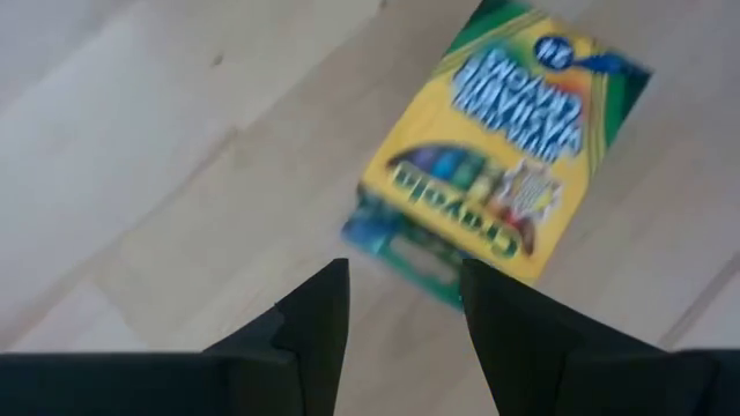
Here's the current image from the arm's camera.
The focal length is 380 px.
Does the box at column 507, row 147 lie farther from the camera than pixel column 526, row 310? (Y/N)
Y
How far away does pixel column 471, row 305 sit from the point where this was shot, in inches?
3.8 in
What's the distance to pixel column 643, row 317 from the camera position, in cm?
15.3 cm
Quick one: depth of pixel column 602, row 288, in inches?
6.1 in
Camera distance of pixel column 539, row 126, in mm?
142 mm
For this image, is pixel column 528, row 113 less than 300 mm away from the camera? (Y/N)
Y
